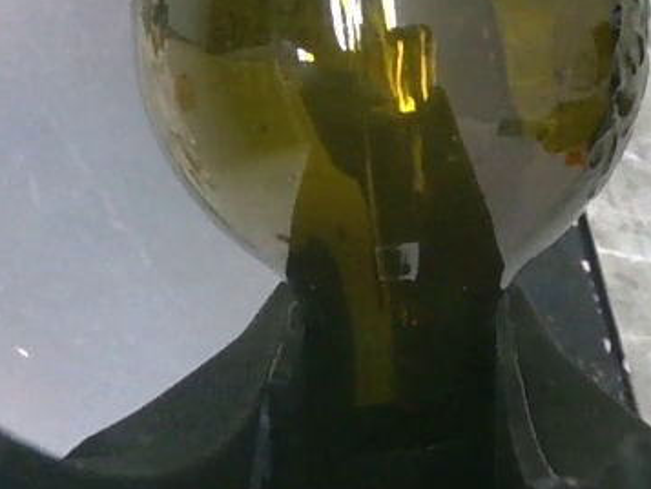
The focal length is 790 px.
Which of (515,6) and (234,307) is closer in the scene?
(515,6)

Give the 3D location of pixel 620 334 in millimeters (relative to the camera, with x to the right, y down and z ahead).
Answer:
(129, 40, 333)

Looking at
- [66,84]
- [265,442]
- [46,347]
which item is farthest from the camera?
[46,347]

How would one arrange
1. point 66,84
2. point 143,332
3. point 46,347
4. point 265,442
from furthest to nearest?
point 46,347 → point 143,332 → point 66,84 → point 265,442

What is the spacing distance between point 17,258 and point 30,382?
8.9 centimetres

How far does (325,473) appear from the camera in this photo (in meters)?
0.120

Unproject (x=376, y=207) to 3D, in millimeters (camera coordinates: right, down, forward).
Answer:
(8, -5, 114)

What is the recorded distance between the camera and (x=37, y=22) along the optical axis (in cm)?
41.7

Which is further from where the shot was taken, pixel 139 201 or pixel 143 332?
pixel 143 332

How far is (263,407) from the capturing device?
9.9 cm

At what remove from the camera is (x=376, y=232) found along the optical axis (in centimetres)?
11.5

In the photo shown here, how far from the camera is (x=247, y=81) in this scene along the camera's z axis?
0.111 m

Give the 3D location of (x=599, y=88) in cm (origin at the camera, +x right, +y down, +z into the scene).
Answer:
(4.1, -2.3, 11.4)

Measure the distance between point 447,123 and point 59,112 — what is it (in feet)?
1.192

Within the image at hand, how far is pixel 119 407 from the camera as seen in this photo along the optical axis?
50.6 centimetres

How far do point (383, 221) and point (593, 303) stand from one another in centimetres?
24.5

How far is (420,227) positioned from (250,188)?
0.025m

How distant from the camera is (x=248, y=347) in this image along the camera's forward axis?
0.112 meters

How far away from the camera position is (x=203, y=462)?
79 millimetres

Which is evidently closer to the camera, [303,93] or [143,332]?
[303,93]

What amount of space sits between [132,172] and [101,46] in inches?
2.55

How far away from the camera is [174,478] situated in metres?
0.072

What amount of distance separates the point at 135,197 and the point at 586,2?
350mm
